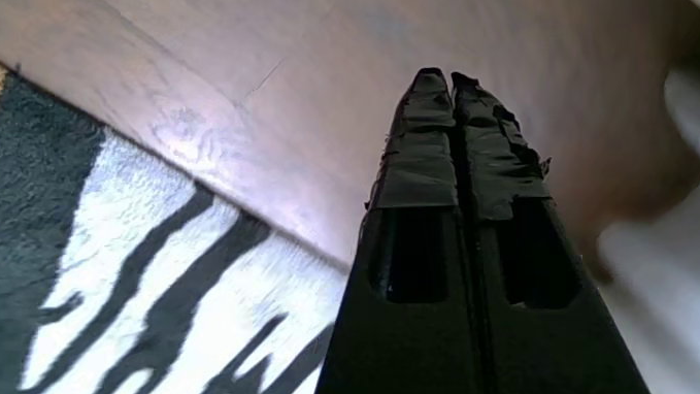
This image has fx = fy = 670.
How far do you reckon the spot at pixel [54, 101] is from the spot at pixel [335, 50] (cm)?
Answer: 24.9 cm
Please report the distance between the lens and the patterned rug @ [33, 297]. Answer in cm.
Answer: 66.3 cm
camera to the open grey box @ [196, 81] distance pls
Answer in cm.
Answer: Not visible
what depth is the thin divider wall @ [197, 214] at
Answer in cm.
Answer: Not in the image
